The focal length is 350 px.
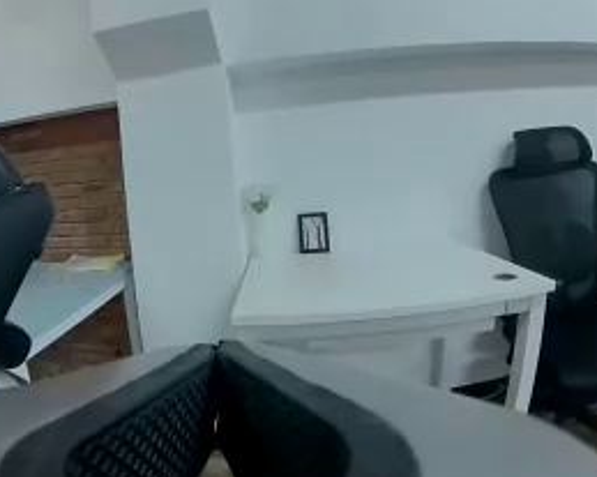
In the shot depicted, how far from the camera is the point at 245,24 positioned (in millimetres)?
1042

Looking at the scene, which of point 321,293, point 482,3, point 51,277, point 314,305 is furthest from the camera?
point 51,277

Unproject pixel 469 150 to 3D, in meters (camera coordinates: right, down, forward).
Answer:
(0.683, -0.322, 1.320)

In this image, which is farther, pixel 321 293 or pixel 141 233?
pixel 141 233

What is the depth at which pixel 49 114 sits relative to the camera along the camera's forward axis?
3.604ft

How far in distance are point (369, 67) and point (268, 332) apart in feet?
3.373

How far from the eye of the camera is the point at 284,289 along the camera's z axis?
0.980m

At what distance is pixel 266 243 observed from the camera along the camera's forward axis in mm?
1282

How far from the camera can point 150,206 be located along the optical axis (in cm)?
112.5

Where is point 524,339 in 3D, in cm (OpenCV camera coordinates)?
(58.6, 27.4, 86.4)

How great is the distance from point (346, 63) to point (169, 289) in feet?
3.507

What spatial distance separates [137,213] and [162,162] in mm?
205

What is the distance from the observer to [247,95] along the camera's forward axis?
4.073 feet

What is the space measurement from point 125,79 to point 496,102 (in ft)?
4.744

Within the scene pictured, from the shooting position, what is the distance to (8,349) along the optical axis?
0.141 metres

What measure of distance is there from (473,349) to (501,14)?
133.0 centimetres

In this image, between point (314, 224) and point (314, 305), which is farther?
point (314, 224)

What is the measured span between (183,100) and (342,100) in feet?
1.967

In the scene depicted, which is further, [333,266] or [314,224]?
[314,224]

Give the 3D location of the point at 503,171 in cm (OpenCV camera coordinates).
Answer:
(81.3, -23.3, 130.2)

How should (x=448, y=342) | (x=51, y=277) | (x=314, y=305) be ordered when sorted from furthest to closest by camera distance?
(x=448, y=342)
(x=51, y=277)
(x=314, y=305)

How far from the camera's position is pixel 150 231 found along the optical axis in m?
1.142

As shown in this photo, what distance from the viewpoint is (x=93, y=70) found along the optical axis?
3.514ft
